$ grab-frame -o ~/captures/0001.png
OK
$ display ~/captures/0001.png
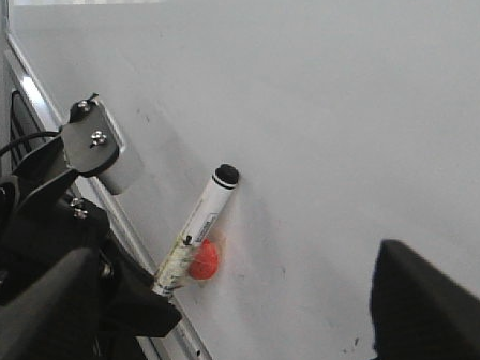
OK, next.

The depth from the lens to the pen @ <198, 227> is 33.1 cm.
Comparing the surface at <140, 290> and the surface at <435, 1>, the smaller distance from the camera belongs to the surface at <435, 1>.
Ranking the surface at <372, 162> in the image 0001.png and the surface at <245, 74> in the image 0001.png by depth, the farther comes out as the surface at <245, 74> in the image 0001.png.
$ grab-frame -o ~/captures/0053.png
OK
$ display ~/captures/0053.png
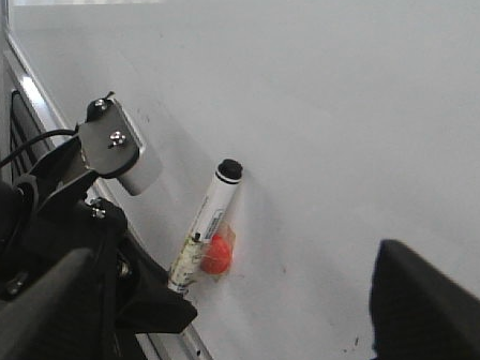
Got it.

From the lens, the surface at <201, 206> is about 33.4 cm away.
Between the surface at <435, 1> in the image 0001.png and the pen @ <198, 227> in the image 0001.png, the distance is 19.8 cm.
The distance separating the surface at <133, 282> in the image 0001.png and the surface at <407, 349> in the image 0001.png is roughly 24.5 cm.
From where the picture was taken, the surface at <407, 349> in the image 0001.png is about 9.8 cm away.
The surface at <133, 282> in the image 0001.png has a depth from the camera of 32.2 cm.
